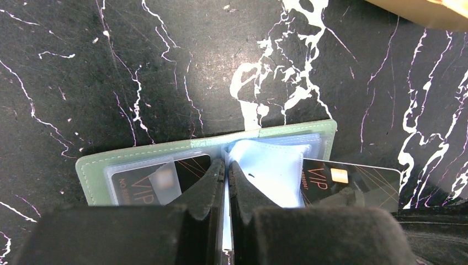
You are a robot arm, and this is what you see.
Question: Which direction and how far sideways to align the fingertips with the black credit card at pixel (135, 193)?
A: left: 5.2 centimeters B: right: 5.2 centimeters
Answer: A: left: 5.2 centimeters

